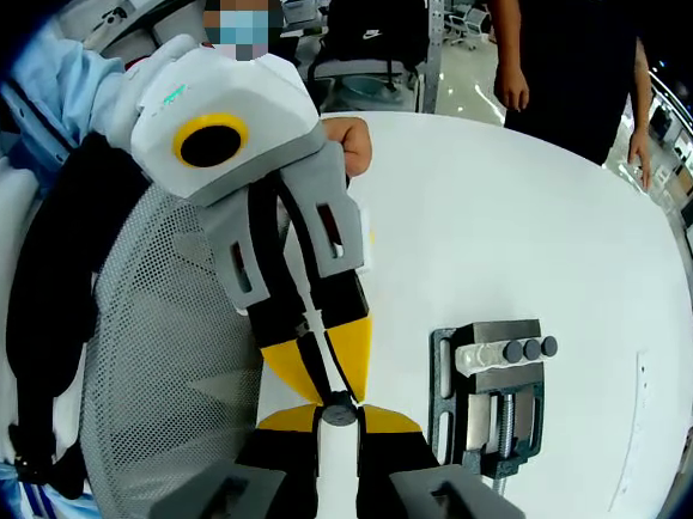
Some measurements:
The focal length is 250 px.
Say which is nearer to the lens: the spot at (x=538, y=353) or the spot at (x=522, y=217). -> the spot at (x=538, y=353)
need distance the spot at (x=405, y=279) to the spot at (x=377, y=268) -> 3.2 cm
Please tell me whether the spot at (x=377, y=268) or the spot at (x=224, y=118) is farther from the camera. -> the spot at (x=377, y=268)
The spot at (x=192, y=262) is how far from the spot at (x=257, y=153)? -> 19.2 cm
Range to the spot at (x=405, y=279)? -> 26.7 cm
Is the spot at (x=192, y=262) more remote from the camera than the spot at (x=257, y=153)? Return a boolean. -> true
how far apart the spot at (x=224, y=118) and the spot at (x=522, y=217) -> 36.5 cm
